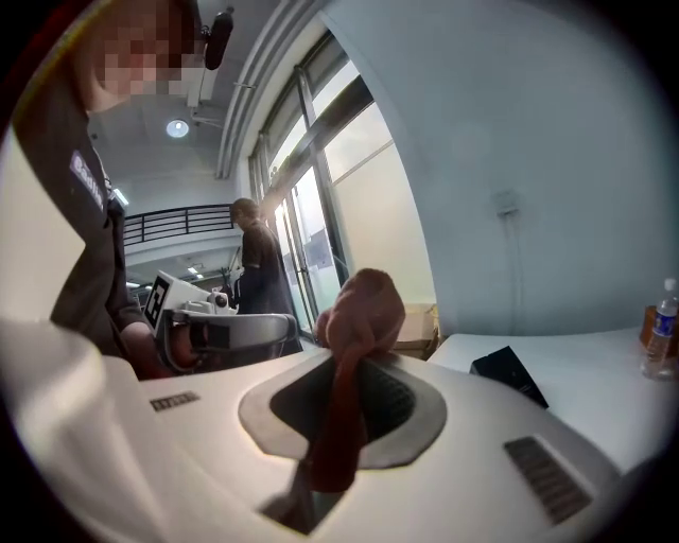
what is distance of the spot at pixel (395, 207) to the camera 1.06 meters
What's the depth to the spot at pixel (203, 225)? 3.16 meters
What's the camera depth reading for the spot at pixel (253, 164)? 3.13 meters
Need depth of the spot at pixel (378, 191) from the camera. 1.13 meters
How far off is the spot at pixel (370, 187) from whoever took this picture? 1.16 meters
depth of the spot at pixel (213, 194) 3.37 meters
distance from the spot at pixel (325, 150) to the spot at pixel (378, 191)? 0.86 meters
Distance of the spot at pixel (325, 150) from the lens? 1.44 meters
